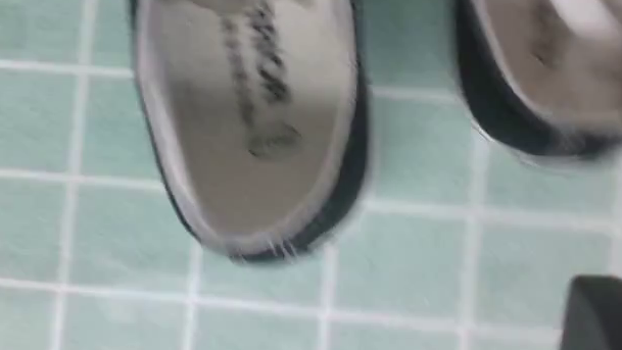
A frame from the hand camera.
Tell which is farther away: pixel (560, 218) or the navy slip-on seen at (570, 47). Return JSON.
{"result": "pixel (560, 218)"}
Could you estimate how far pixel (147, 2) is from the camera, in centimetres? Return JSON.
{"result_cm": 25.0}
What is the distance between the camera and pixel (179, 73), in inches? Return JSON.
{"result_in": 11.1}
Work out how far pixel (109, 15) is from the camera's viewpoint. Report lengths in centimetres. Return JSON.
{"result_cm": 32.1}
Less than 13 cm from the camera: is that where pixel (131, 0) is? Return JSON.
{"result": false}
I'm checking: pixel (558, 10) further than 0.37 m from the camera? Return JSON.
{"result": false}
